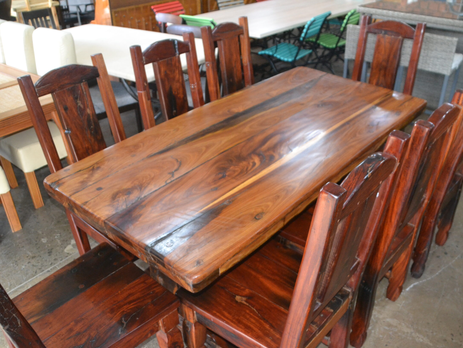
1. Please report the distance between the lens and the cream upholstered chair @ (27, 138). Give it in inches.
122.7
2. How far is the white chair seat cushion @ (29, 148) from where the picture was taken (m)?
3.031
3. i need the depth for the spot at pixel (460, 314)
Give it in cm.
253.7
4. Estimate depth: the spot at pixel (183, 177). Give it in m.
2.073
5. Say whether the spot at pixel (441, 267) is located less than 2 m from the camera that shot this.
no
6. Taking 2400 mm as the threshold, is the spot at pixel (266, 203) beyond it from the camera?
no
